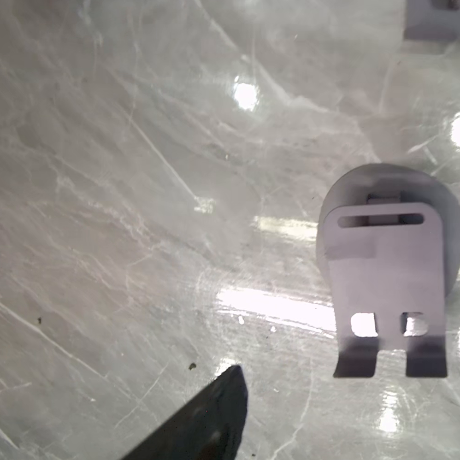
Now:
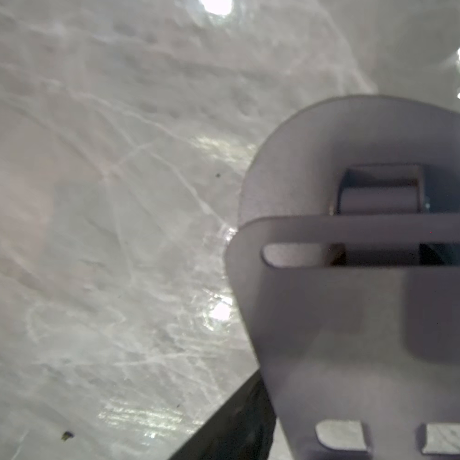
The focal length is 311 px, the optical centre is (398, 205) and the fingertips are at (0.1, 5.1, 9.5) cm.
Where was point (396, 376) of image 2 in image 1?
[390, 282]
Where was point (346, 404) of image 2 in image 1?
[368, 301]
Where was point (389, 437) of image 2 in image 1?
[387, 323]
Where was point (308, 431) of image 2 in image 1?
[347, 322]
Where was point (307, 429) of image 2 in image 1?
[346, 320]
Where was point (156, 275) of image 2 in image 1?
[273, 250]
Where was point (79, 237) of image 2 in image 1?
[241, 230]
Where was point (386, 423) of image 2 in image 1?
[385, 311]
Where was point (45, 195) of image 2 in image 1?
[231, 209]
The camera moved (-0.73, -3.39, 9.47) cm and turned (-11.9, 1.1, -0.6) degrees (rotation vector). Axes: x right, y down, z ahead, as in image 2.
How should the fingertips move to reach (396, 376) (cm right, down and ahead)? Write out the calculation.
Match in image 1: (390, 282)
Lens distortion: small
Corrected for the turn = (390, 282) rotated by (11.9, -1.1, 0.6) degrees = (384, 216)
Disparity in y = 216 − 376 = -160 px
Pixels from centre = 216 − 205 = 11 px
Depth = (focal length × move down − pixels from centre × move ahead) ÷ disparity = (311 × (-3.39) − 11 × 9.47) ÷ (-160) = (-1054.29 − 104.17) ÷ (-160) = -1158.46 ÷ (-160) = 7.2 cm
Right of the camera ≈ 0.0 cm
Down from the camera ≈ 3.7 cm
From the fingertips = (right, down, depth) − fingertips = (0.0, 3.7, 7.2) − (0.1, 5.1, 9.5) = (-0.1, -1.4, -2.3) cm
Between the fingers? no
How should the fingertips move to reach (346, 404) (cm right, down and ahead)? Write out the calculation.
Match in image 1: (368, 301)
Lens distortion: small
Corrected for the turn = (368, 301) rotated by (11.9, -1.1, 0.6) degrees = (363, 233)
Disparity in y = 233 − 404 = -171 px
Pixels from centre = 233 − 205 = 28 px
Depth = (focal length × move down − pixels from centre × move ahead) ÷ disparity = (311 × (-3.39) − 28 × 9.47) ÷ (-171) = (-1054.29 − 265.16) ÷ (-171) = -1319.45 ÷ (-171) = 7.7 cm
Right of the camera ≈ -1.3 cm
Down from the camera ≈ 4.6 cm
From the fingertips = (right, down, depth) − fingertips = (-1.3, 4.6, 7.7) − (0.1, 5.1, 9.5) = (-1.4, -0.5, -1.8) cm
Between the fingers? maybe
